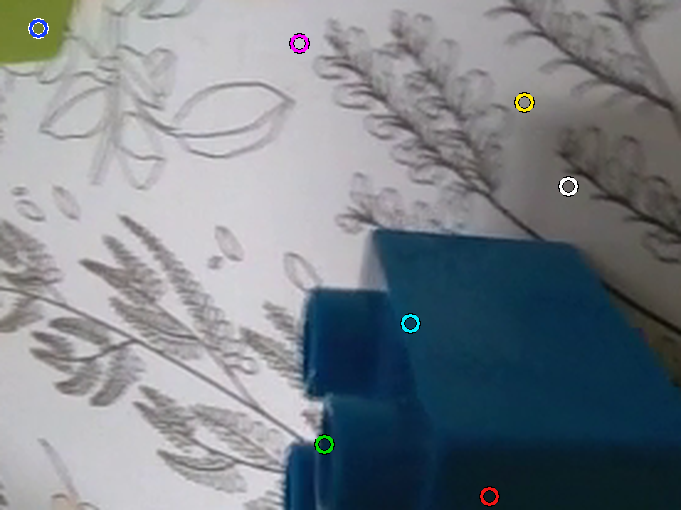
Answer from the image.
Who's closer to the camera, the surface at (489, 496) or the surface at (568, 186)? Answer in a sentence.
In the depth comparison of the surface at (489, 496) and the surface at (568, 186), the closer one is the surface at (489, 496).

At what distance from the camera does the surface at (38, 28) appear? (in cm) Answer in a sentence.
Looking through the camera, the surface at (38, 28) is about 13.1 centimetres away.

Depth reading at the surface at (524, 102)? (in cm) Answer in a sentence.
In this image, the depth of the surface at (524, 102) is roughly 8.8 centimetres.

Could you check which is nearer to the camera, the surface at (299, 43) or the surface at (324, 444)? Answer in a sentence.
Checking the surface at (299, 43) against the surface at (324, 444), the one with less depth is the surface at (324, 444).

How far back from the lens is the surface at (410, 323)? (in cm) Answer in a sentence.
The range from the camera to the surface at (410, 323) is 7.2 centimetres.

